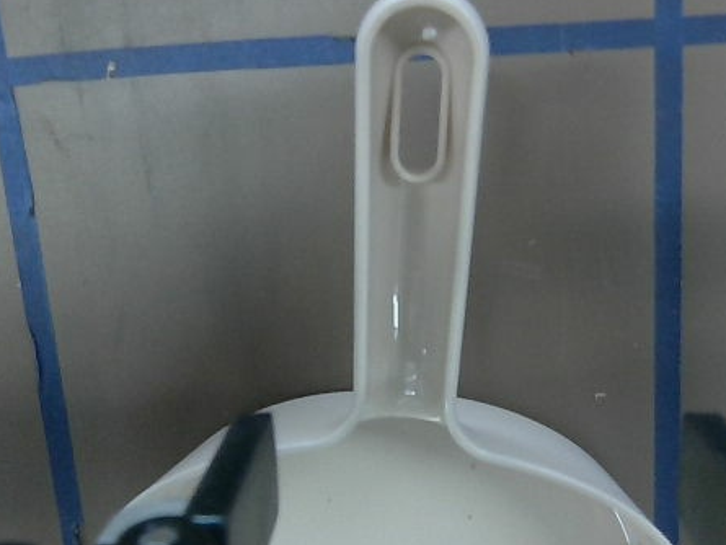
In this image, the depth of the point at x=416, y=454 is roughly two hundred seventy-seven millimetres.
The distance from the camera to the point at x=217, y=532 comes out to one hundred ten millimetres.
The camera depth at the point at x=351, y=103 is two hundred seventy millimetres.
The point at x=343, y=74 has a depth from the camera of two hundred sixty-nine millimetres.
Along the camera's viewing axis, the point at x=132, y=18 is two hundred seventy-two millimetres out.
